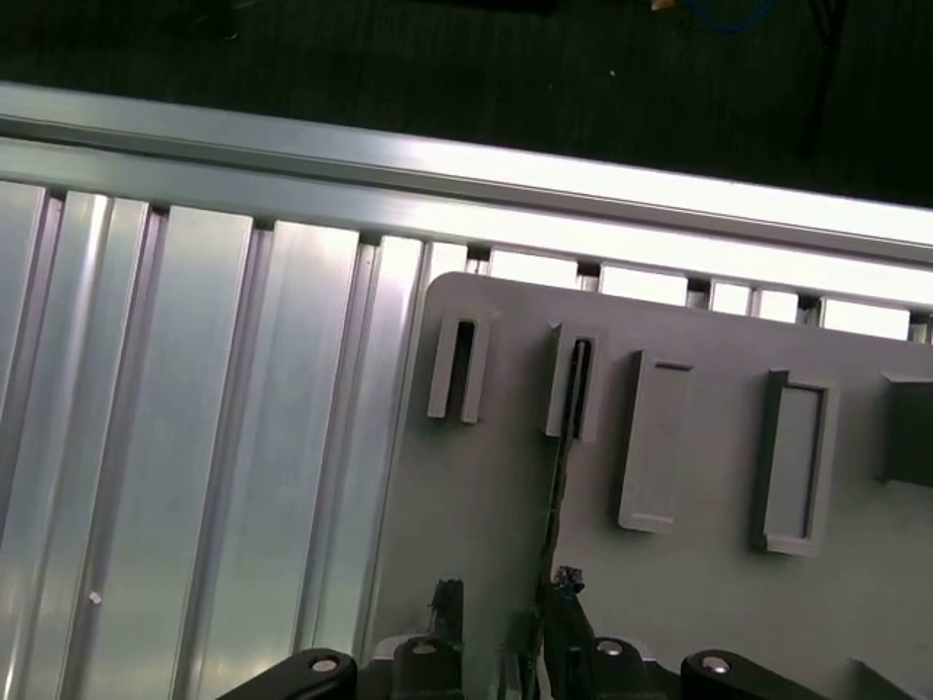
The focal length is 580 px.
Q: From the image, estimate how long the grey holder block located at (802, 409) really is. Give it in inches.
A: 2.2 inches.
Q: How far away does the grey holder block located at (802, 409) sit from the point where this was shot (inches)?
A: 7.3 inches.
